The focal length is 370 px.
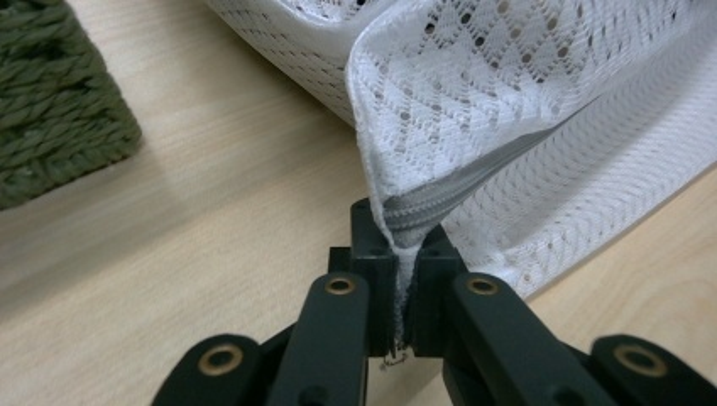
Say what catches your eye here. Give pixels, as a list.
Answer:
- grey zipper [455,190]

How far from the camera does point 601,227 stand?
138mm

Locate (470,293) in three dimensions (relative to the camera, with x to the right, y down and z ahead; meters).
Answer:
(0.021, 0.017, 0.069)

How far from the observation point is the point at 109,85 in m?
0.11

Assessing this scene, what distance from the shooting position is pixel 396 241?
0.09m

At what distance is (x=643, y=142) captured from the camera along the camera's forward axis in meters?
0.17

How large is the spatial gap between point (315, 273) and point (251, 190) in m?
0.04

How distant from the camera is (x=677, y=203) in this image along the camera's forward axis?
156 millimetres

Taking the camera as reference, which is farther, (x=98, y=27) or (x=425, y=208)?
(x=98, y=27)

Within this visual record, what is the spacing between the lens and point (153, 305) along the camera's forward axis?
105mm

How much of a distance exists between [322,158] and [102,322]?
3.43 inches

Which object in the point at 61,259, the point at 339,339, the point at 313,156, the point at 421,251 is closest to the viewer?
the point at 339,339

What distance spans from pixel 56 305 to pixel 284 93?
10.9 centimetres

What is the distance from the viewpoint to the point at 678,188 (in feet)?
0.53

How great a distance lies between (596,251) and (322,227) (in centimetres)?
9.7

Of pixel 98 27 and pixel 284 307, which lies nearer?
pixel 284 307

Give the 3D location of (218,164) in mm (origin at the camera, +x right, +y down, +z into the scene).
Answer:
(-51, -14, 134)

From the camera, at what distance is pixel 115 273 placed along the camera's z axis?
0.11 metres
